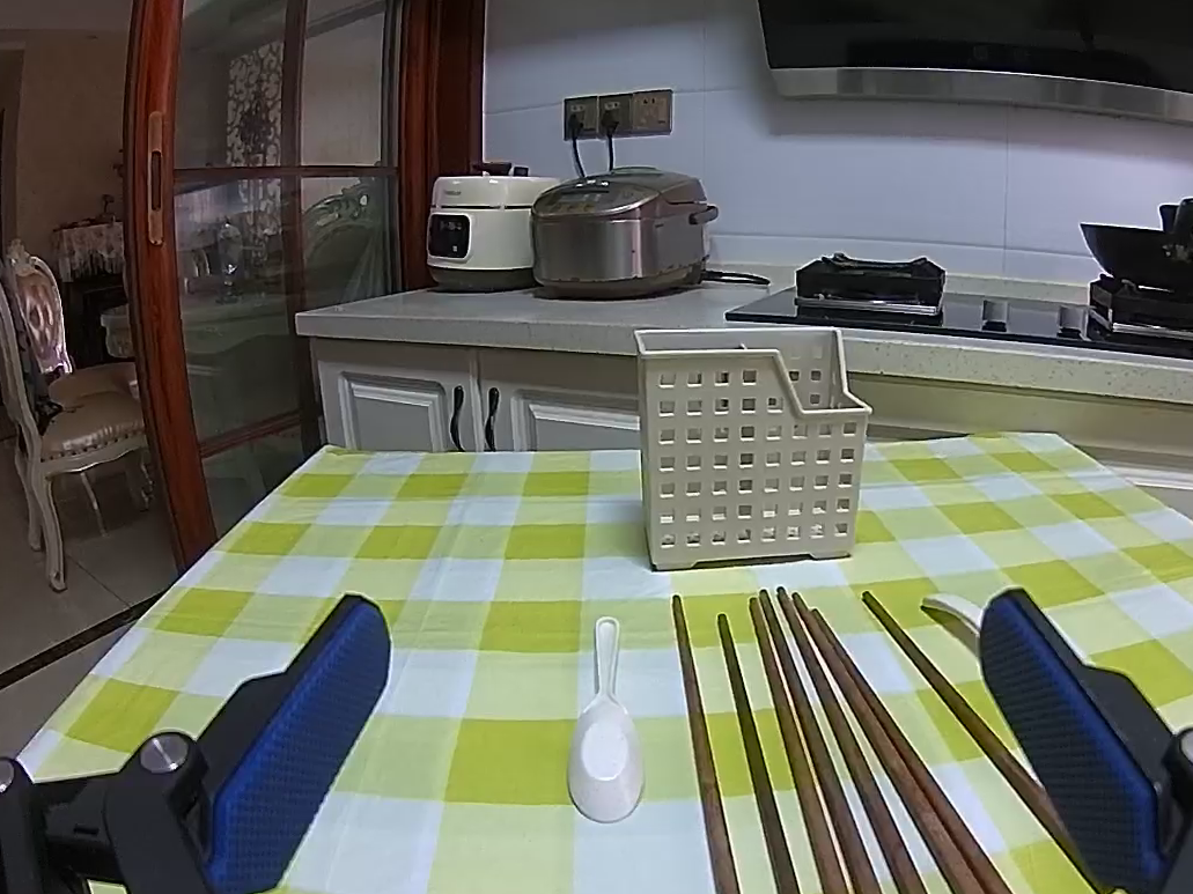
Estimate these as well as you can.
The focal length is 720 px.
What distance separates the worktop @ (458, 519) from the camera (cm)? around 54.3 centimetres
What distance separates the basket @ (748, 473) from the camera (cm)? around 45.5 centimetres
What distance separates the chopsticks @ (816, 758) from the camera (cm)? around 28.8 centimetres
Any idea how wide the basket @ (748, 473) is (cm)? around 14.6 centimetres
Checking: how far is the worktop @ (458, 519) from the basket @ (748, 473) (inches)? around 9.5 inches
